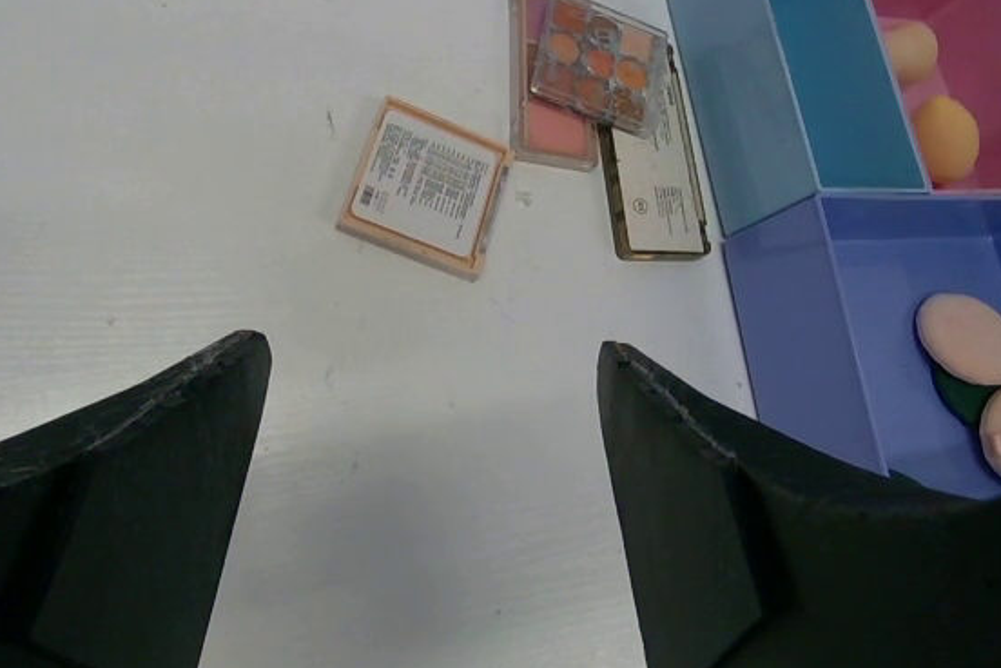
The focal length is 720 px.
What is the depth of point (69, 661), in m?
0.08
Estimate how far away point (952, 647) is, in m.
0.05
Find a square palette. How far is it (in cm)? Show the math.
Position in the image: (599, 68)
Endpoints: (542, 38), (662, 89)
Size in pixels = √((662 − 542)² + (89 − 38)²) = 130 px
Physical size ≈ 7.3 cm
Depth = focal length × physical size / size in pixels = 720 × 7.3 / 130 = 40.4 cm
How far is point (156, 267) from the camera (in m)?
0.30
